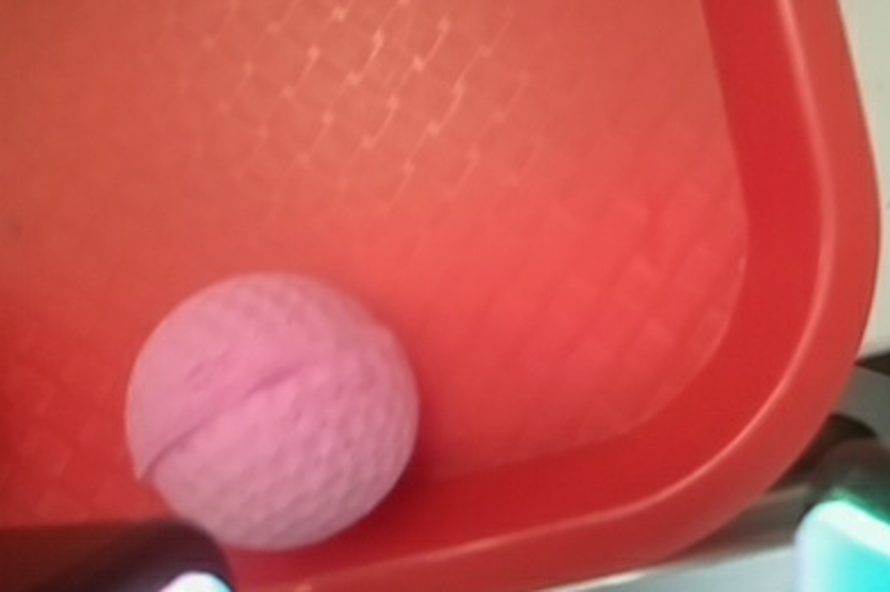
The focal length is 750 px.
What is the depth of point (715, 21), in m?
0.138
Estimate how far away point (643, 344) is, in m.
0.140
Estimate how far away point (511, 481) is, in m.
0.135
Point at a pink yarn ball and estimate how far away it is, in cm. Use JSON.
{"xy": [272, 397], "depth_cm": 9.8}
